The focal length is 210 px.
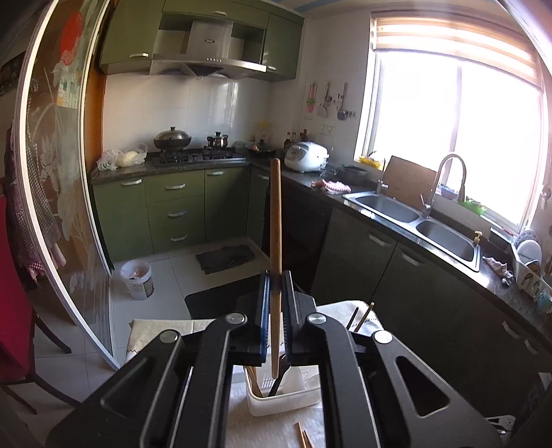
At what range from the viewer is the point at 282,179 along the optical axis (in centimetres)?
138.7

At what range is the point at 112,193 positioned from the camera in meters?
1.15

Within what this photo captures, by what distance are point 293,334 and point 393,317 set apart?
105.1 cm

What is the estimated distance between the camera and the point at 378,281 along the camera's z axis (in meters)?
0.91

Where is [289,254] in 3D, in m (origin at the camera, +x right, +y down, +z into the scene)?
(0.108, 0.202, 1.506)

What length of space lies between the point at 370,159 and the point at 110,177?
6.105ft

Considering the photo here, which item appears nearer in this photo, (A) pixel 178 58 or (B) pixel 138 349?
(B) pixel 138 349

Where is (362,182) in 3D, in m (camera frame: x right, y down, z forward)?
(0.628, -0.309, 1.400)

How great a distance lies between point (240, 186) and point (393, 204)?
119.1 cm

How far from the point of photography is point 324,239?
1185mm

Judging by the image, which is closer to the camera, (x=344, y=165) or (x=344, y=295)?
(x=344, y=295)

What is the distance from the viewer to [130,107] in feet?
4.36

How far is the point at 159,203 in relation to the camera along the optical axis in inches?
55.41

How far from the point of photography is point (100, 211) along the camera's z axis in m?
1.14

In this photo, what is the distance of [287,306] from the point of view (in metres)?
0.09

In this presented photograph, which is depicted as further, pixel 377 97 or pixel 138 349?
pixel 377 97

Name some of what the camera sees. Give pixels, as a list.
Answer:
- chopstick [275, 241]

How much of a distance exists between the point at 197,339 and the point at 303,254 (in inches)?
52.11
